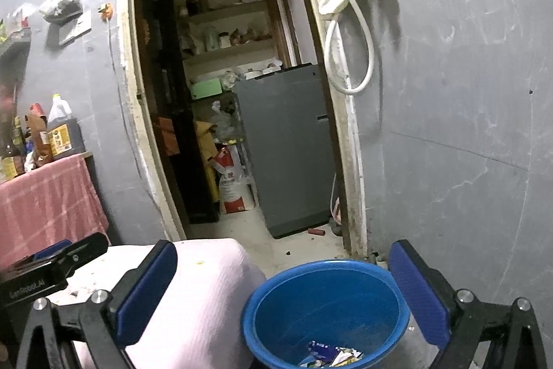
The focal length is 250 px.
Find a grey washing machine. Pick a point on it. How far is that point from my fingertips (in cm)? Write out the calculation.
Where the fingertips would meet: at (282, 241), depth ≈ 12.9 cm
Grey washing machine: at (289, 150), depth ≈ 121.2 cm
Ahead = object depth - fingertip depth = 121.2 - 12.9 = 108.3 cm
Right of the fingertips ≈ 4.4 cm
Down from the fingertips ≈ -14.8 cm
Distance = √(ahead² + right² + down²) = √(108.3² + 4.4² + (-14.8)²) = 109.4 cm
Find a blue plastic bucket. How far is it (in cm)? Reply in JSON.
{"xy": [325, 324], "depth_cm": 47.8}
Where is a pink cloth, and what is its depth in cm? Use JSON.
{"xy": [200, 320], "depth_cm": 25.4}
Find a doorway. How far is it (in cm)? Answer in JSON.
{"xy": [236, 98], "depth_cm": 111.3}
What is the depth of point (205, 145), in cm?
170.8
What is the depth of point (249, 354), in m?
0.305
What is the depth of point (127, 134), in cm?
73.6
